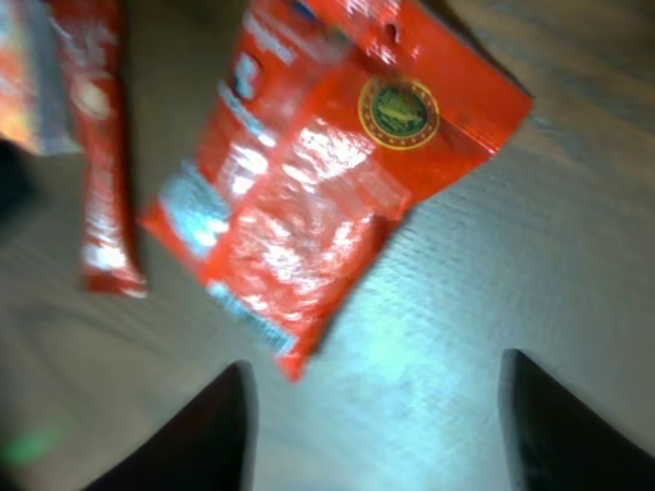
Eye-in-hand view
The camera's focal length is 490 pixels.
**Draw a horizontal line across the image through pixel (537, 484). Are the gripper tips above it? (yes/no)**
Yes.

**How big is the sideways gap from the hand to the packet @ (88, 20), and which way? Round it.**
For the packet @ (88, 20): 0.13 meters to the left.

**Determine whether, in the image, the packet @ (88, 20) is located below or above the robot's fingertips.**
The packet @ (88, 20) appears above the robot's fingertips in the image.

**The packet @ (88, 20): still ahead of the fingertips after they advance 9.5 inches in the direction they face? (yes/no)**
No

